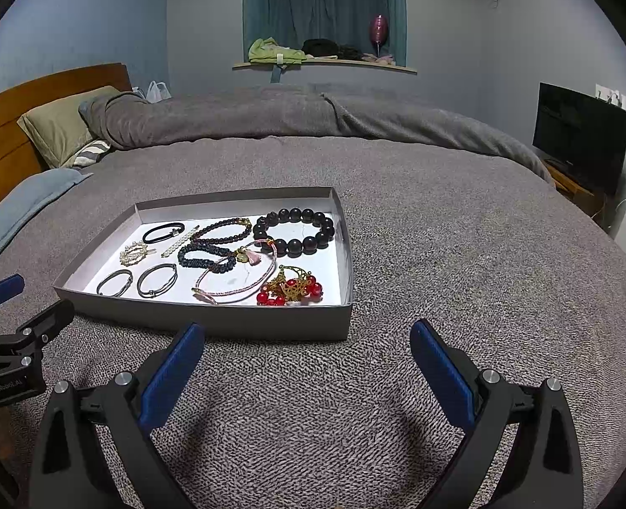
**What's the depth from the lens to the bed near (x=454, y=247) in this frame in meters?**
Around 0.254m.

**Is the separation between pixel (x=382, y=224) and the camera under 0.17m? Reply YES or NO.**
NO

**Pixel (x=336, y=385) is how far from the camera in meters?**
Approximately 0.141m.

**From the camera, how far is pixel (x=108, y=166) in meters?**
I'd say 0.630m.

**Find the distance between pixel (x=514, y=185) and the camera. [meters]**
Pixel (x=514, y=185) sits about 0.443m away.

